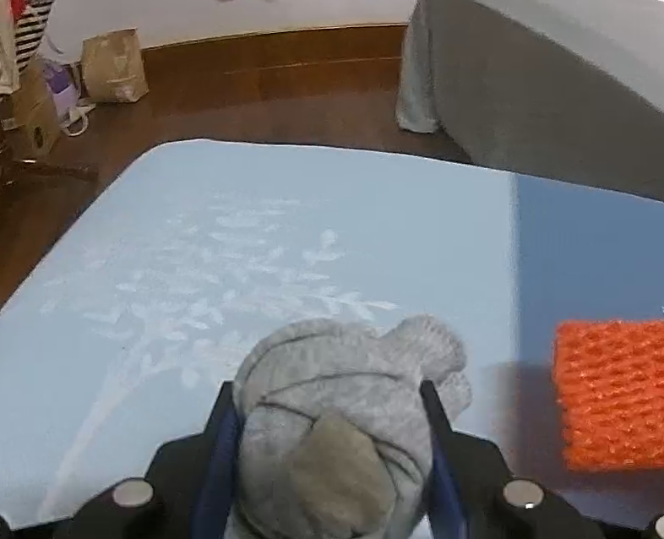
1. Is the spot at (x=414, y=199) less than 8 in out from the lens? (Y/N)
N.
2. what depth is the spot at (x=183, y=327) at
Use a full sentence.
The camera sees the spot at (x=183, y=327) at a depth of 245 mm.
